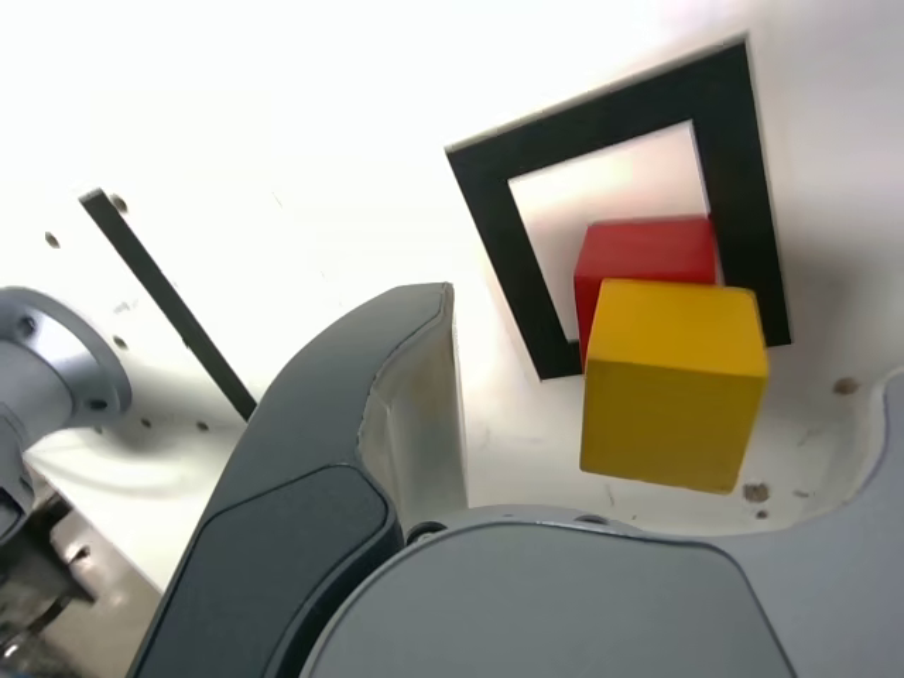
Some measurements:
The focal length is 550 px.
At what distance from the camera does the yellow cube appear?

13.1 cm.

More than 8 cm wide: is that true of the yellow cube?

No.

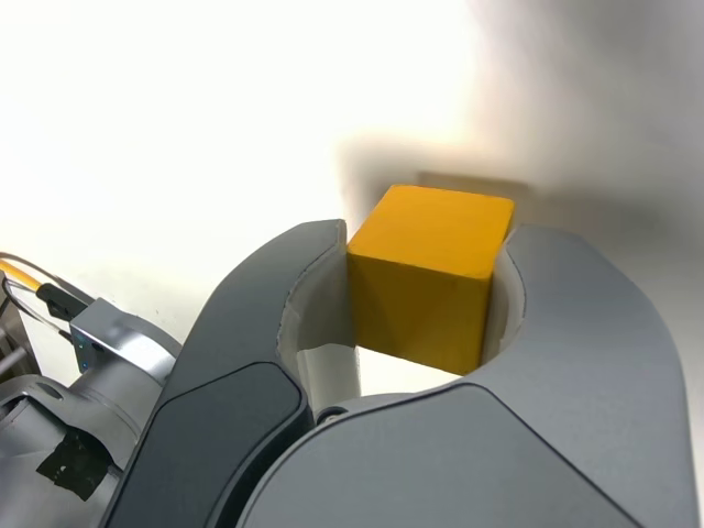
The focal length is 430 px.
At what distance from the camera does the yellow cube appear?

10.2 cm.

